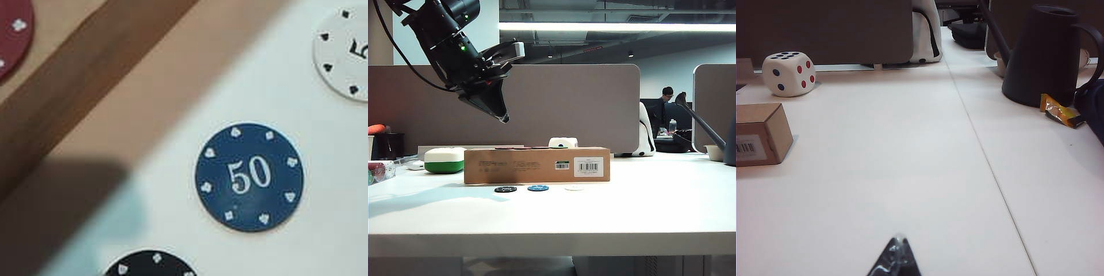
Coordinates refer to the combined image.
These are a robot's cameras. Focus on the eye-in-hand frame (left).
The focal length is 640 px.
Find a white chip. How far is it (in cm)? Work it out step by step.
Pixel: (365, 53)
Edges: (365, 6), (365, 102)
Apparent span = 102 - 6 = 96 px
Physical span ≈ 3.8 cm
Distance from the camera = focal length · physical span / apparent span = 640 · 3.8 / 96 = 25.3 cm
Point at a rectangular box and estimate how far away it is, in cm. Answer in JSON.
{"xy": [71, 53], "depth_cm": 18.5}
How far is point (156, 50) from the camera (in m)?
0.245
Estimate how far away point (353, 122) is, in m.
0.236
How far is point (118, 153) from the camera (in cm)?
23.3
